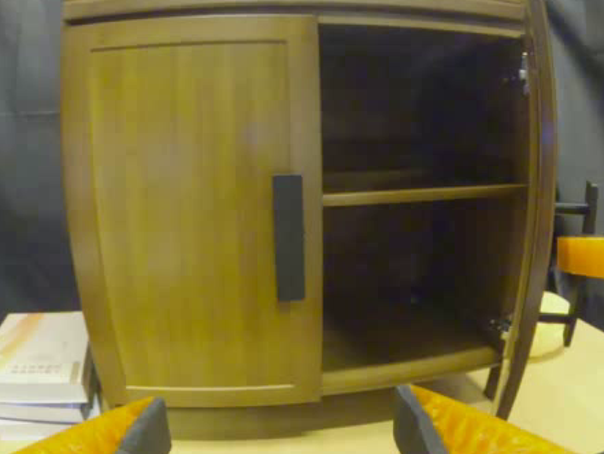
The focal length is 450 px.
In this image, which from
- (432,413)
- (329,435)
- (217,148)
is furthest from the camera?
(329,435)

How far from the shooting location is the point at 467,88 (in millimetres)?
692

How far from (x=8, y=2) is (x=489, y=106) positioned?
1.15 m

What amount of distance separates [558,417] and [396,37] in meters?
0.73

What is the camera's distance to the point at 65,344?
24.97 inches

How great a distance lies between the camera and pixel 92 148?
0.42 meters

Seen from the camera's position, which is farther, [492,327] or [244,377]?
[492,327]

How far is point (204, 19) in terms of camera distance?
41.4 centimetres

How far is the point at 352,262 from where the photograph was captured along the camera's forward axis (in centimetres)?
90.9

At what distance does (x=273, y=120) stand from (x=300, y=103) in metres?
0.04

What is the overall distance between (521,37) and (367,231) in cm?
52.9

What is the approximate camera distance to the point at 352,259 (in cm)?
90.8

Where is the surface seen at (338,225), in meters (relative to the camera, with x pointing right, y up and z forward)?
(0.075, 0.002, 0.881)

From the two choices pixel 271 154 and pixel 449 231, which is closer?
pixel 271 154

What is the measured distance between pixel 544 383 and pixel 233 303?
0.63 metres

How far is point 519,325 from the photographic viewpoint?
1.739 feet

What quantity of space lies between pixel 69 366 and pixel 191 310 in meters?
0.27

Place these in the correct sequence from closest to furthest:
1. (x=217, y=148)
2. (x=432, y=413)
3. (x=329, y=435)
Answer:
1. (x=432, y=413)
2. (x=217, y=148)
3. (x=329, y=435)

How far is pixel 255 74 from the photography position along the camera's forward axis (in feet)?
1.45

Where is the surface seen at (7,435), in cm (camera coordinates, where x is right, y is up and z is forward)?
(-44.8, -39.2, 49.8)

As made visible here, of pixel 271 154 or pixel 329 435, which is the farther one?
pixel 329 435

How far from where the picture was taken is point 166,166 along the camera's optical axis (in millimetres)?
446

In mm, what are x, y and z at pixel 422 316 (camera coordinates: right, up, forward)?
(231, -197, 806)
